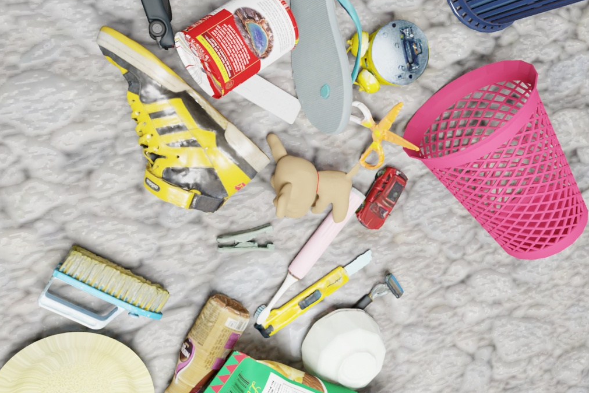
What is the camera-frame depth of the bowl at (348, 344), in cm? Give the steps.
Opposite edges: (301, 348), (385, 348)
Actual size across the view ~ 11.4 cm
Size in pixels = 385 - 301 = 84 px
Focal length ~ 530 px
Distance from the camera = focal length * actual size / size in pixels = 530 * 11.4 / 84 = 71.9 cm
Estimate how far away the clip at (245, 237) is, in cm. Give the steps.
Opposite edges: (217, 249), (273, 242)
Actual size across the view ~ 7.3 cm
Size in pixels = sqrt((273 - 217)**2 + (249 - 242)**2) = 56 px
Distance from the camera = focal length * actual size / size in pixels = 530 * 7.3 / 56 = 69.1 cm
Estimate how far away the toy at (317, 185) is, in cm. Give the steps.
Opposite edges: (272, 174), (356, 173)
Actual size across the view ~ 10.6 cm
Size in pixels = sqrt((356 - 272)**2 + (174 - 173)**2) = 84 px
Distance from the camera = focal length * actual size / size in pixels = 530 * 10.6 / 84 = 66.9 cm
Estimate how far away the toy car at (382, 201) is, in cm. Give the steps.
Opposite edges: (397, 169), (367, 228)
Actual size across the view ~ 9.2 cm
Size in pixels = sqrt((397 - 367)**2 + (228 - 169)**2) = 66 px
Distance from the camera = focal length * actual size / size in pixels = 530 * 9.2 / 66 = 73.9 cm
